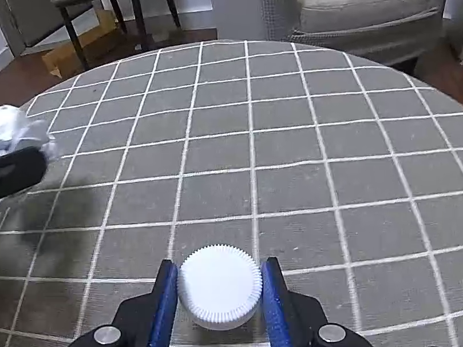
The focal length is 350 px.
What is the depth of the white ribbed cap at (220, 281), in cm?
12.6
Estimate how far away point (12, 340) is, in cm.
13.9
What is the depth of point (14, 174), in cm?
14.3
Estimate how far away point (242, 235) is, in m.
0.163
